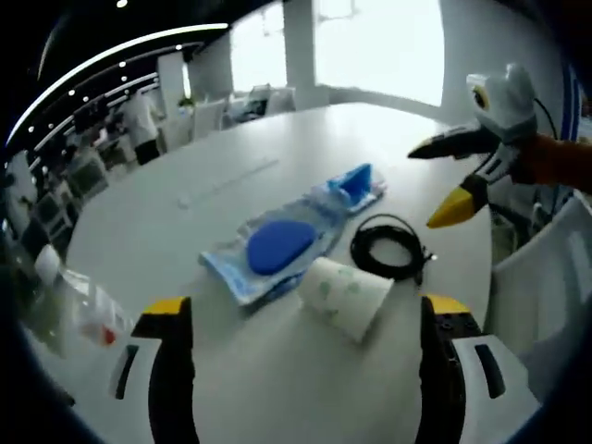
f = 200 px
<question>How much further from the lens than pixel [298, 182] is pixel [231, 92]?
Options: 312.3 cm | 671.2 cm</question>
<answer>312.3 cm</answer>
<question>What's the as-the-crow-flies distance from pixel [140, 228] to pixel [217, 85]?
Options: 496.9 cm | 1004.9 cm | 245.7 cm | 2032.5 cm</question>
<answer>496.9 cm</answer>
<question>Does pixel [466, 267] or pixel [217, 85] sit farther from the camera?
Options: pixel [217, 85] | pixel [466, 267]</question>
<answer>pixel [217, 85]</answer>
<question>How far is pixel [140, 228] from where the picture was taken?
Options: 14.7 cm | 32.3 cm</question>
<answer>32.3 cm</answer>
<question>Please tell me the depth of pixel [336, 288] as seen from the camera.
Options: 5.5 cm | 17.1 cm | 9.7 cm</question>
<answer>17.1 cm</answer>
